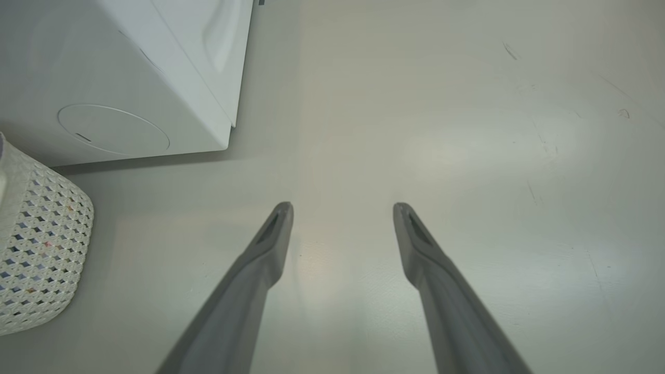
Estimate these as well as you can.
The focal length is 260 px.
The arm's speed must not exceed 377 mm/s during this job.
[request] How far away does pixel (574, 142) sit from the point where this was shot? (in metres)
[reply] 0.357
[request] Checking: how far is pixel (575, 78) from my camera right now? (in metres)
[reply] 0.399
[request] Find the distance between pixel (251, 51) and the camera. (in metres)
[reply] 0.461
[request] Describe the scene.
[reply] Two grey gripper fingers reach over a smooth, pale grey floor with some scuff marks. A white appliance stands in the upper left, with a white perforated basket beside it at the left edge. The rest of the floor is mostly clear.
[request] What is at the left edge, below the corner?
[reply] It is a white woven-look basket with holes in its side.
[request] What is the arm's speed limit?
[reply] The arm's speed limit is 377 mm/s.
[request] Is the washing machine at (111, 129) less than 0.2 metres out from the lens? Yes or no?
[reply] no
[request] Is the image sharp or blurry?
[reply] Fairly sharp, slightly hazy
